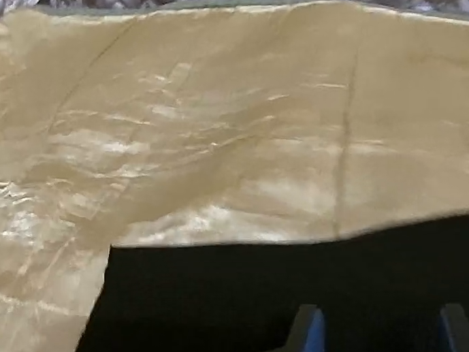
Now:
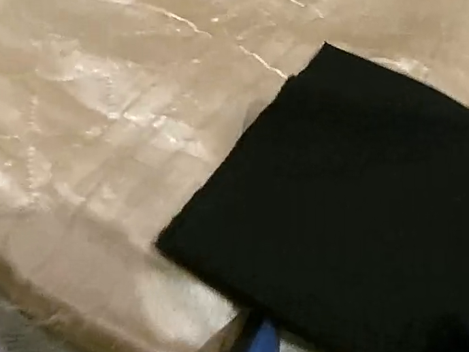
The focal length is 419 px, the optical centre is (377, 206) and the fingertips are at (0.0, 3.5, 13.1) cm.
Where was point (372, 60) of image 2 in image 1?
[160, 244]
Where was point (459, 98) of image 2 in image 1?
[276, 234]
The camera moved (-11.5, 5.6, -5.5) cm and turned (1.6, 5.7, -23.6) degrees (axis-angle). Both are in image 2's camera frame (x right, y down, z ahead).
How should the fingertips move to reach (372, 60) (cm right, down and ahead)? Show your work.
Match in image 1: (160, 244)
Lens distortion: significant, but it mostly cancels in the depth
With the camera's turn undone = (160, 244) rotated by (-1.6, -5.7, 23.6) degrees = (106, 154)
Disparity in x = 106 - 372 = -266 px
Pixels from centre = 106 - 377 = -271 px
Depth = (focal length * move right - pixels from centre * move ahead) / disparity = (419 * (-11.5) - (-271) * (-5.5)) / (-266) = (-4818.5 - 1490.5) / (-266) = -6309 / (-266) = 23.7 cm
Right of the camera ≈ -0.3 cm
Down from the camera ≈ -8.6 cm
Offset = (right, down, depth) - fingertips = (-0.3, -8.6, 23.7) - (0.0, 3.5, 13.1) = (-0.3, -12.1, 10.6) cm
Between the fingers? no
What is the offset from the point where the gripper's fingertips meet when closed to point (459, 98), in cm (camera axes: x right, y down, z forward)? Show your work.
Match in image 1: (276, 234)
Lens distortion: small
With the camera's turn undone = (276, 234) rotated by (-1.6, -5.7, 23.6) degrees = (226, 194)
Disparity in x = 226 - 459 = -233 px
Pixels from centre = 226 - 377 = -151 px
Depth = (focal length * move right - pixels from centre * move ahead) / disparity = (419 * (-11.5) - (-151) * (-5.5)) / (-233) = (-4818.5 - 830.5) / (-233) = -5649 / (-233) = 24.2 cm
Right of the camera ≈ 4.9 cm
Down from the camera ≈ -6.5 cm
Offset = (right, down, depth) - fingertips = (4.9, -6.5, 24.2) - (0.0, 3.5, 13.1) = (4.9, -10.0, 11.1) cm
Between the fingers? no
